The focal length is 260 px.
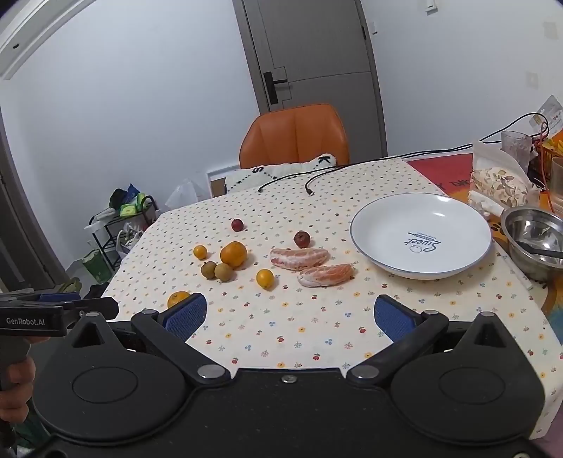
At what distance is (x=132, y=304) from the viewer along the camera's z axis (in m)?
0.38

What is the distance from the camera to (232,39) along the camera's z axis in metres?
1.42

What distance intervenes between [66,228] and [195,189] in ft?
5.40

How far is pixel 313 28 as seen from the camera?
141.6 cm

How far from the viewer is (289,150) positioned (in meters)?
1.10

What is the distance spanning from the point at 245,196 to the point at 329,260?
1.239 ft

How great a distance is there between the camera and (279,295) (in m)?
0.34

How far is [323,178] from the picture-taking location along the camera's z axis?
0.66 m

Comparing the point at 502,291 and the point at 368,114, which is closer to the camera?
the point at 502,291

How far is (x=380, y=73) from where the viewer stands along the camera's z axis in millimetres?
1535

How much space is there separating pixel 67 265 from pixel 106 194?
1165 millimetres

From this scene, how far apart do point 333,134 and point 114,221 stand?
1819 mm

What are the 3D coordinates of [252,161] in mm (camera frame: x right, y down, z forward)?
(-161, -305, 1092)

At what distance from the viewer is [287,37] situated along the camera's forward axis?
56.86 inches

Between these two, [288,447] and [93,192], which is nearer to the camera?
[288,447]

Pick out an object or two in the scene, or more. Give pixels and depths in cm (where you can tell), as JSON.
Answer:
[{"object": "steel bowl", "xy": [537, 239]}, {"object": "empty white plate", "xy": [421, 234], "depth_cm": 37.1}]

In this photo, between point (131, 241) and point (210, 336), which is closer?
point (210, 336)

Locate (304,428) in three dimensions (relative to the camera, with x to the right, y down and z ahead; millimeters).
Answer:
(3, 37, 40)
